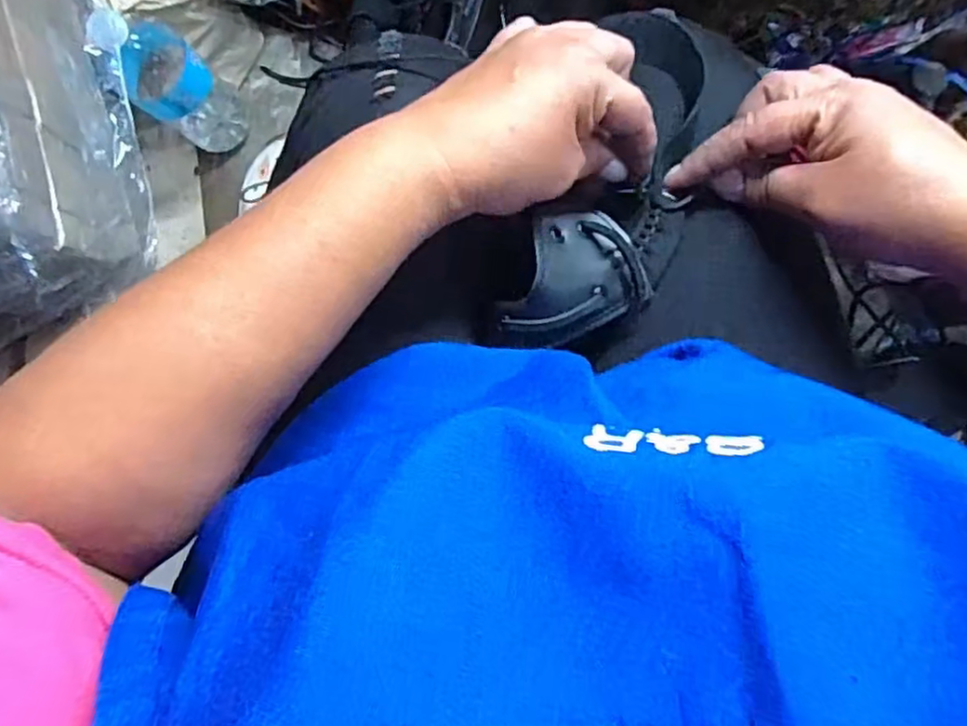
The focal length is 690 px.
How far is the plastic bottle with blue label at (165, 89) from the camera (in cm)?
68.6
